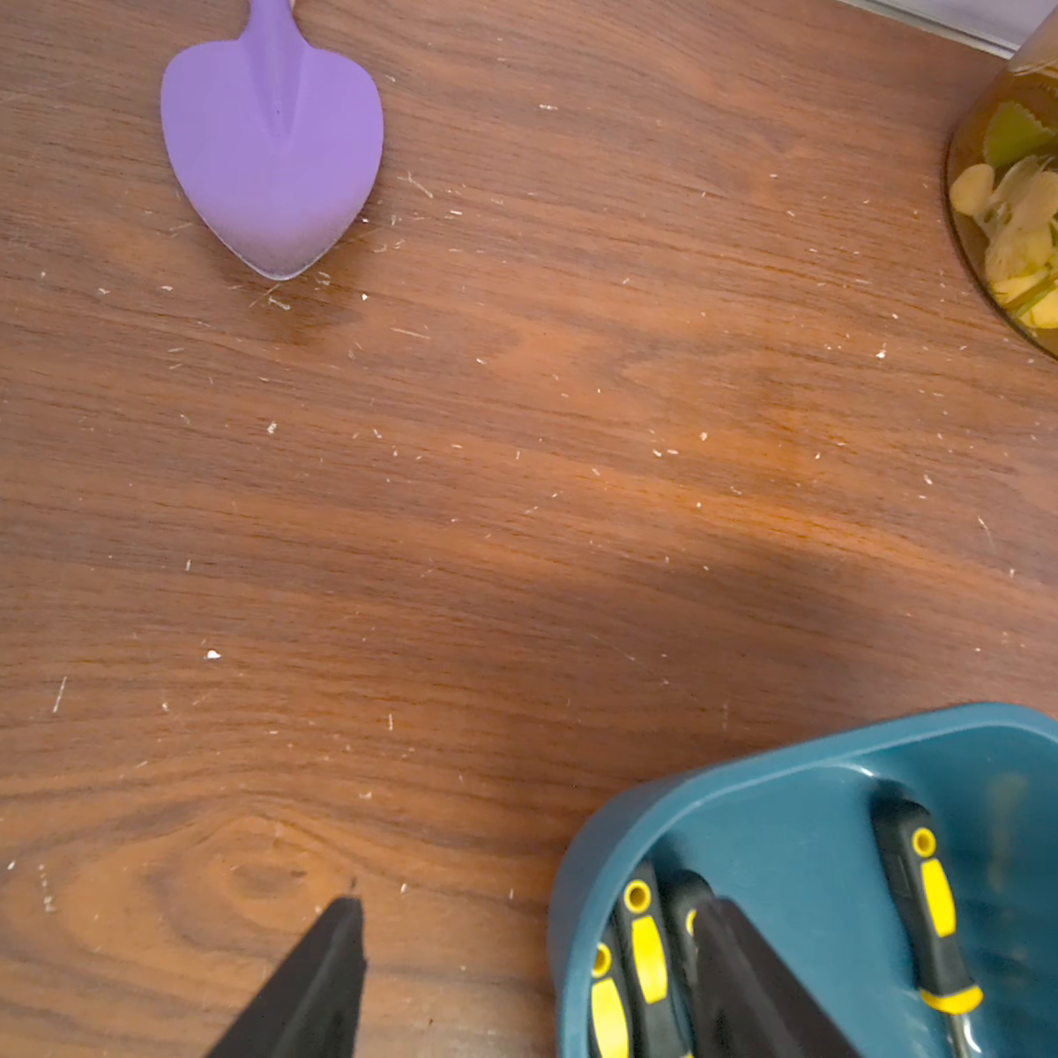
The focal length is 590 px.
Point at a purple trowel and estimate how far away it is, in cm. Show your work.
Location: (271, 108)
Endpoints: (195, 46), (352, 221)
Span in pixels = √((352 - 195)² + (221 - 46)²) = 235 px
Real span ≈ 8.5 cm
Distance from the camera = focal length × real span / span in pixels = 590 × 8.5 / 235 = 21.3 cm
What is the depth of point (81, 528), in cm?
18.0
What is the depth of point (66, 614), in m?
0.175
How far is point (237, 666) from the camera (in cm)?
18.1
